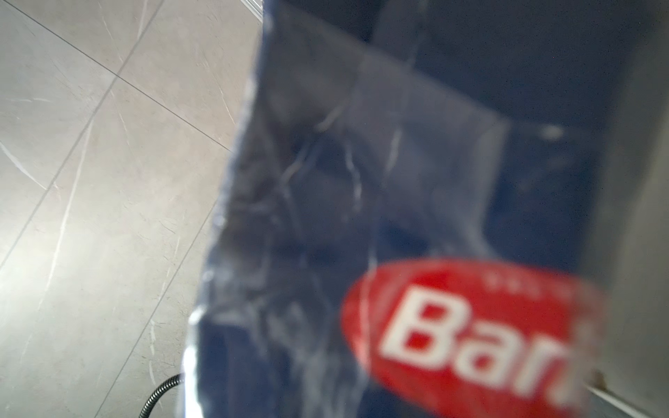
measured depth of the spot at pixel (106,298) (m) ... 0.49
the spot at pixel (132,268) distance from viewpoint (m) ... 0.50
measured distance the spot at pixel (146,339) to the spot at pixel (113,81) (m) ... 0.52
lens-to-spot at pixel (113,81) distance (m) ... 0.44
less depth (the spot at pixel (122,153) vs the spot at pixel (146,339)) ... spot at pixel (122,153)
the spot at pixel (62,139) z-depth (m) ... 0.42
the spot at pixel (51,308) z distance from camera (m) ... 0.46
